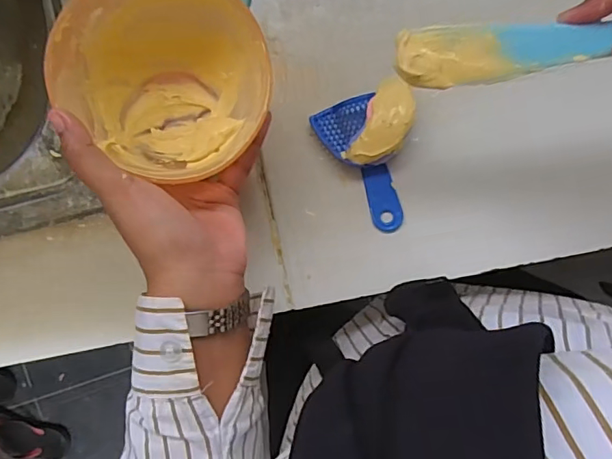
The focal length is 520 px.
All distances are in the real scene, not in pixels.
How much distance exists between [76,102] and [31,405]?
1192 millimetres

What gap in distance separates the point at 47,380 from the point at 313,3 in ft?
3.90

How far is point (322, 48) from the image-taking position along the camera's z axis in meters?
0.38

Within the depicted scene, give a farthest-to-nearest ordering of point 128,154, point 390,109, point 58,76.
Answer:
point 390,109 → point 128,154 → point 58,76

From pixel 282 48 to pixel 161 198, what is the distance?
173 millimetres

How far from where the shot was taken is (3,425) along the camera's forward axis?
1.21m

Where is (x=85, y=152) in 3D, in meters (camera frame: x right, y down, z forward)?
(-0.113, -0.040, 0.258)

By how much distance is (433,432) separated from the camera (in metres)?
0.17

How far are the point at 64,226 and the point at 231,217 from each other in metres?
0.17

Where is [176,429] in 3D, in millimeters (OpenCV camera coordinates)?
(-70, 108, 274)

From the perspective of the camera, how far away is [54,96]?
0.893ft

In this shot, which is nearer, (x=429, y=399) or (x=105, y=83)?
(x=429, y=399)

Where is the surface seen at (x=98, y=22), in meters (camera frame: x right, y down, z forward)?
(-0.121, -0.120, 0.292)

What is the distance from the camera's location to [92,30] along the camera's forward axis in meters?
0.29

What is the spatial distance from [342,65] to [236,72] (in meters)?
0.09

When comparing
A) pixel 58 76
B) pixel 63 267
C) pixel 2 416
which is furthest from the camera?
pixel 2 416

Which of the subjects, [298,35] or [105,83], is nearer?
[105,83]

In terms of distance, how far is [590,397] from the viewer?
18.4cm

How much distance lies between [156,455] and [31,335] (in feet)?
0.66

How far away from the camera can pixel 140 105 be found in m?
0.34

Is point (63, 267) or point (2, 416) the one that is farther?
point (2, 416)

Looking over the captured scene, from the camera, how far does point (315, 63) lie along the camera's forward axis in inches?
14.98

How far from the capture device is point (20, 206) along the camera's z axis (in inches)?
15.85
